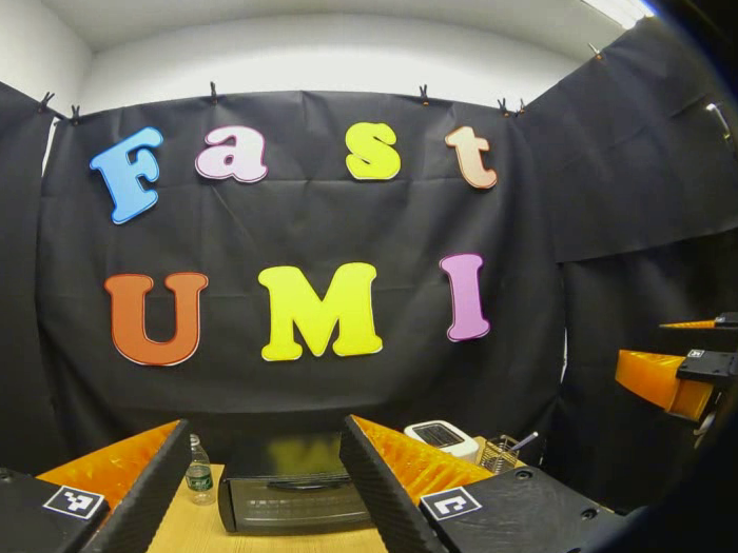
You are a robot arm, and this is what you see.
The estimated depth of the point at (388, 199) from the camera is 100.2 centimetres.
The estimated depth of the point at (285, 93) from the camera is 96.0 centimetres.
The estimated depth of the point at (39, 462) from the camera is 44.4 centimetres.
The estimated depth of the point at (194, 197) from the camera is 83.9 centimetres.
